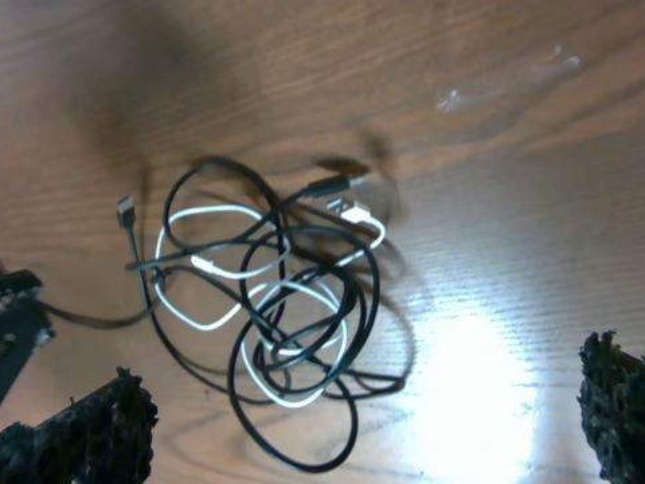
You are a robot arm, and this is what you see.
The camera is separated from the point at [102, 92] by 396 mm.
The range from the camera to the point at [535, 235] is 273 mm.
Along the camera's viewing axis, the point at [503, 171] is 271 mm out.
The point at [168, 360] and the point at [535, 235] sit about 364 mm from each other.
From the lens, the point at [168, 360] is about 451 mm away.
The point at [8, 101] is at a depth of 452 mm.
